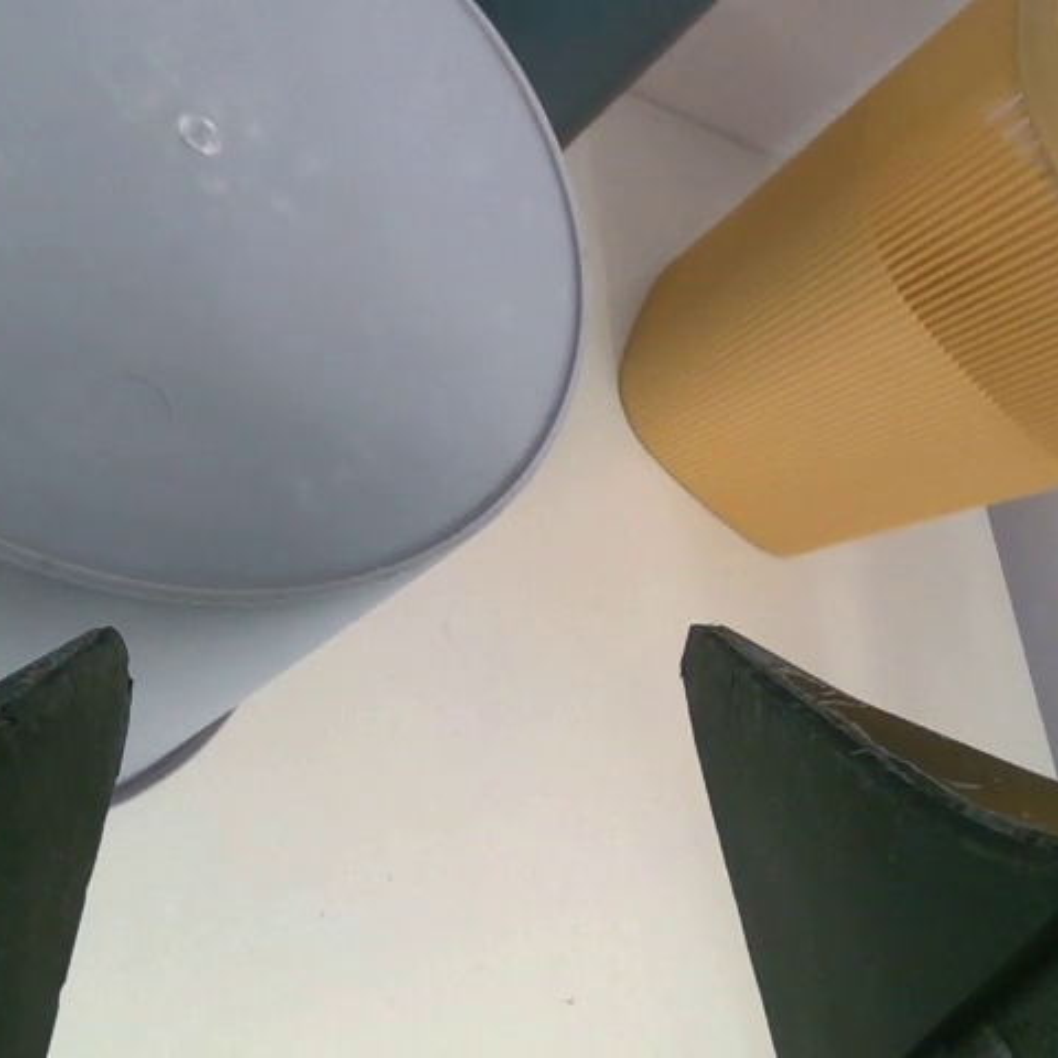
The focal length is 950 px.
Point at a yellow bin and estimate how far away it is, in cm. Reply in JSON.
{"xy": [1012, 298], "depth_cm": 42.7}
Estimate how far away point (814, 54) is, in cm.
71.9
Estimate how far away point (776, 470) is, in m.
0.573
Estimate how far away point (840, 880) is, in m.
0.096
